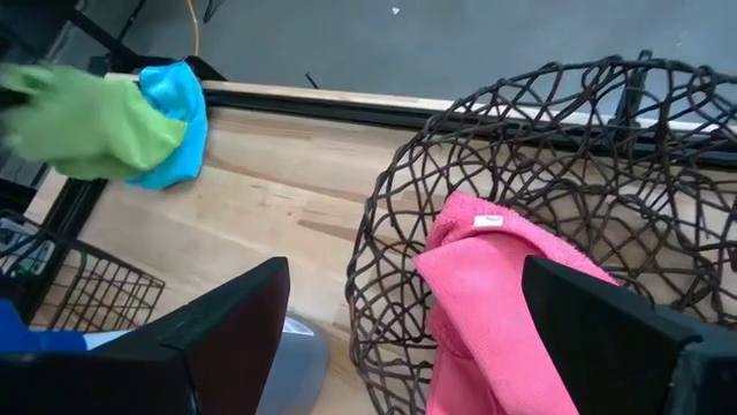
Sideways distance, fingertips to the pink towel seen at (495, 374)?
Options: 6.4 cm to the left | 6.4 cm to the right
6.4 cm to the right

